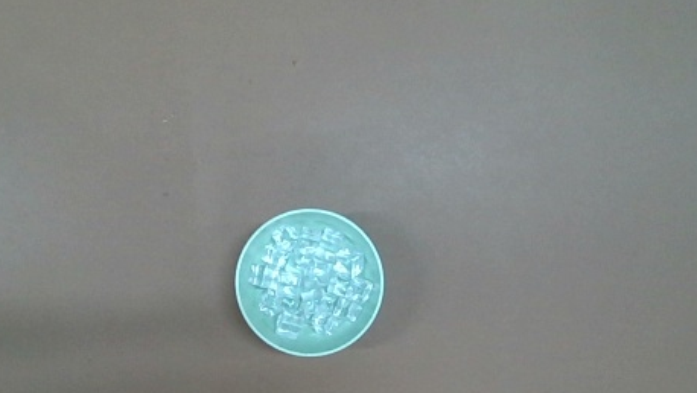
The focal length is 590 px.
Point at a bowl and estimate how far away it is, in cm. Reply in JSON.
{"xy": [308, 287], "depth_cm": 56.4}
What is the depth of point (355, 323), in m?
0.552
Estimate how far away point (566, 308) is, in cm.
58.6
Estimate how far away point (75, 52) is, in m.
0.563
